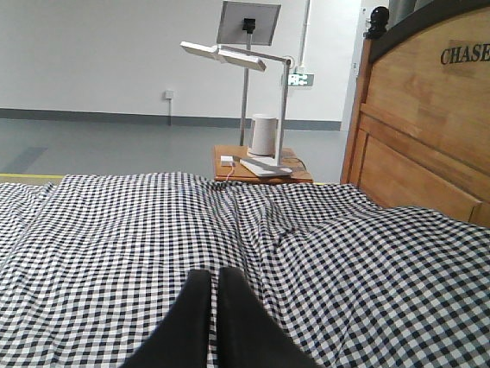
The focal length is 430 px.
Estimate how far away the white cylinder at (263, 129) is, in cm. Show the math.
True size ≈ 18.2 cm
Endpoints: (261, 156), (265, 115)
Size in the image = √((265 − 261)² + (156 − 115)²) = 41 px
Depth = focal length × true size ÷ size in the image = 430 × 18.2 ÷ 41 = 190.9 cm
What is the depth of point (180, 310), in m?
0.094
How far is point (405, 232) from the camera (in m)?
0.822
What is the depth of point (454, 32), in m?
0.962
